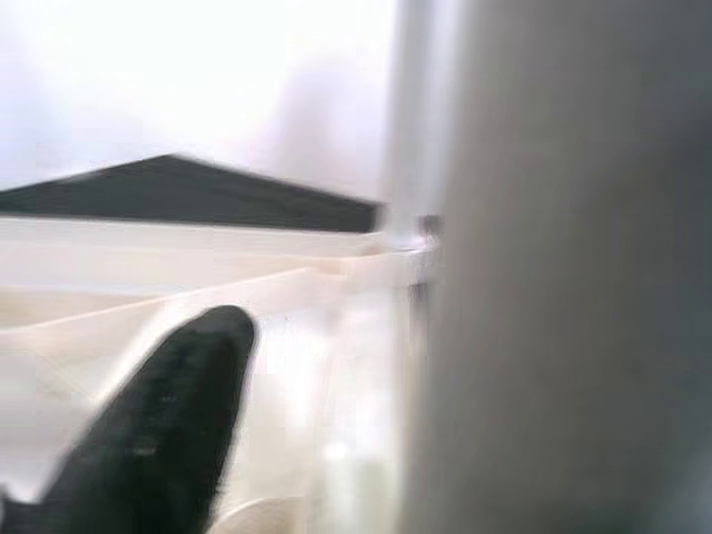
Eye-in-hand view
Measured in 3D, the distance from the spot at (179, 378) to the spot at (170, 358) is 6 millimetres.
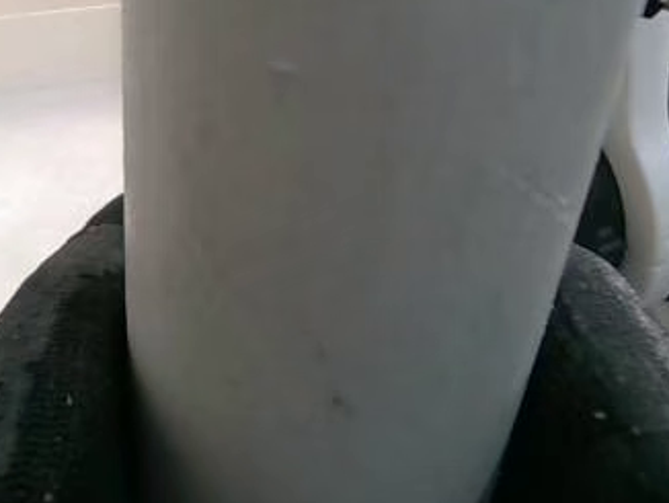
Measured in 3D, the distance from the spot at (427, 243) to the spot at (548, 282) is 12 millimetres.
